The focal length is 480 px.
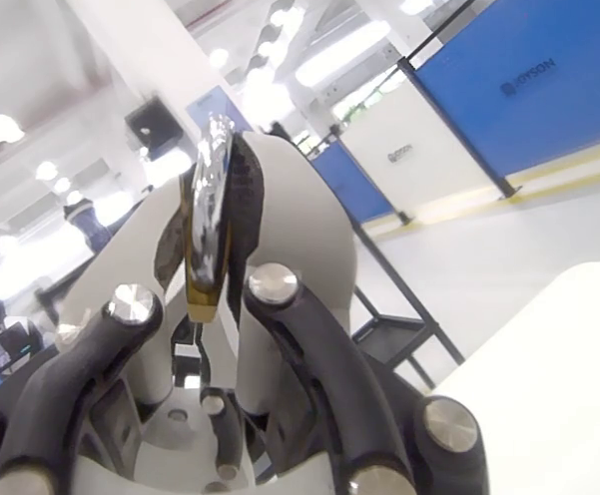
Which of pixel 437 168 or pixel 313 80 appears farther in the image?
pixel 313 80

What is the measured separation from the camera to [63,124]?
4.379 meters

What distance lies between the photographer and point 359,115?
158.05 inches

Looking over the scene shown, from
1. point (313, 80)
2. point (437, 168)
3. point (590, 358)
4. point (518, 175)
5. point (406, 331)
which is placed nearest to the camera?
point (590, 358)

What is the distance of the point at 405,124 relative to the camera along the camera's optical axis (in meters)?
3.683

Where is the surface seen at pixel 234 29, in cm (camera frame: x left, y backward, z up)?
(68.4, -475.6, 226.2)

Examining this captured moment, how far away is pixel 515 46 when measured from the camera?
2687 mm

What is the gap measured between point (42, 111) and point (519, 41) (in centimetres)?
392.2

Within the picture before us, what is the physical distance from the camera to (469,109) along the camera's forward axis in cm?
329.5

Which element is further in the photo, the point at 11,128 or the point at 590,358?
the point at 11,128

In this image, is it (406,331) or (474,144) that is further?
(474,144)

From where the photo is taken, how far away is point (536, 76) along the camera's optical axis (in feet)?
8.970

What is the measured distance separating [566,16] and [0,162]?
466.5 cm

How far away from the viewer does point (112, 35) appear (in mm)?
2370

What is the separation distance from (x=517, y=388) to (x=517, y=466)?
11.3 centimetres

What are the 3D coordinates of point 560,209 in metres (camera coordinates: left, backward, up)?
(-1.337, -2.709, 0.202)

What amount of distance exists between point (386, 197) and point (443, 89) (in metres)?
1.268

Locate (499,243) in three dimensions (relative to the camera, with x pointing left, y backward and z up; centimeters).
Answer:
(-108.8, -288.6, 2.8)

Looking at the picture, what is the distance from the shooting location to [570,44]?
96.45 inches

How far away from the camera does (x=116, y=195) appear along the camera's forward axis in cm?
542.6

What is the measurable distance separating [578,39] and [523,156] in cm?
95.2

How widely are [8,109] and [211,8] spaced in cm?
211.4

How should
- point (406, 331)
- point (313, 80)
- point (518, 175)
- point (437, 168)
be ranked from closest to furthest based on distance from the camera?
point (406, 331), point (518, 175), point (437, 168), point (313, 80)
